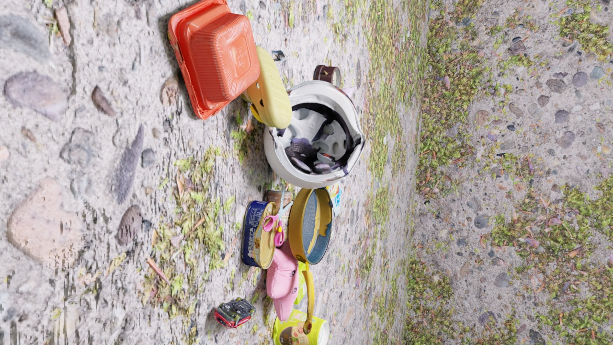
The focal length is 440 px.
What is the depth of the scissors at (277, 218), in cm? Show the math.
Edge pixels: (283, 189), (275, 246)
Physical span parallel to the image plane ~ 12.7 cm
Span in the image = sqrt((283 - 275)**2 + (246 - 189)**2) = 58 px
Distance from the camera = focal length * physical span / span in the image = 440 * 12.7 / 58 = 96.3 cm
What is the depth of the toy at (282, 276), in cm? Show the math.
Edge pixels: (283, 242), (283, 320)
Physical span parallel to the image plane ~ 19.0 cm
Span in the image = 320 - 242 = 78 px
Distance from the camera = focal length * physical span / span in the image = 440 * 19.0 / 78 = 107.2 cm
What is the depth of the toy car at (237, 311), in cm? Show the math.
Edge pixels: (246, 299), (222, 325)
Physical span parallel to the image plane ~ 7.1 cm
Span in the image = sqrt((246 - 222)**2 + (325 - 299)**2) = 35 px
Distance from the camera = focal length * physical span / span in the image = 440 * 7.1 / 35 = 89.3 cm
